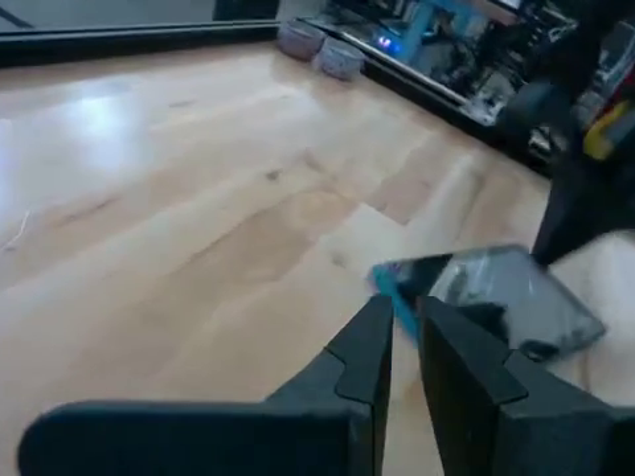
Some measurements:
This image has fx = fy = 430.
Input: between the spot at (422,242) and the spot at (347,82) which is further from camera
Output: spot at (347,82)
Input: depth check: the spot at (208,232) vs the spot at (213,40), which is farther
Output: spot at (213,40)
Input: Out of the spot at (335,150) and the spot at (495,381), which one is the farther away?
Output: spot at (335,150)
Input: Report the point-to-point distance between the spot at (495,381) and the spot at (213,40). [centimeters] Number only.
Output: 57.1
